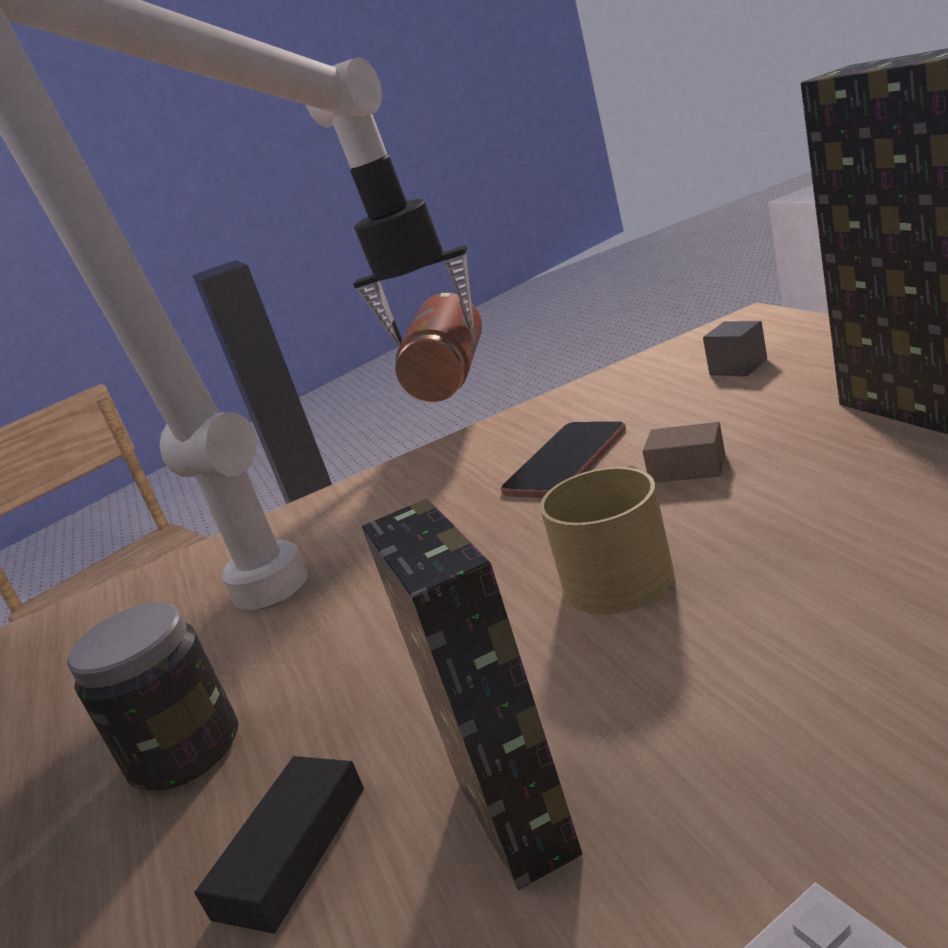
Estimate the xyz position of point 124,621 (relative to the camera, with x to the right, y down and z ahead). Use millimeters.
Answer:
(-238, 101, 606)

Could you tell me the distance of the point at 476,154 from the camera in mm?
5304

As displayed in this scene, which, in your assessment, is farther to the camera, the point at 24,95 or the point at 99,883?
the point at 24,95

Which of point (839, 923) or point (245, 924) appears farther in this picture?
point (245, 924)

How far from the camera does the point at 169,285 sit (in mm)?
4196

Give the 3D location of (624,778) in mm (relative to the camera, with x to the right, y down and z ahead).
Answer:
(84, 170, 495)

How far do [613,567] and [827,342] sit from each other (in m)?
0.51

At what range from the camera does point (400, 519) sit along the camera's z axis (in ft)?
1.47

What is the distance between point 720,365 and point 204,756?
666 millimetres

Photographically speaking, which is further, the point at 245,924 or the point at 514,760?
the point at 245,924

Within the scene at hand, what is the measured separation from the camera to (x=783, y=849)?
426 millimetres

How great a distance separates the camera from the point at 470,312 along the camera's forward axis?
3.304 feet

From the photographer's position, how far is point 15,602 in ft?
6.69

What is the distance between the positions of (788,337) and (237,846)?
0.82 metres

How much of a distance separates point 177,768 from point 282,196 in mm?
4316

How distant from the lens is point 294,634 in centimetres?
73.6

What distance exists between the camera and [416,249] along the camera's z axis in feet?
3.12
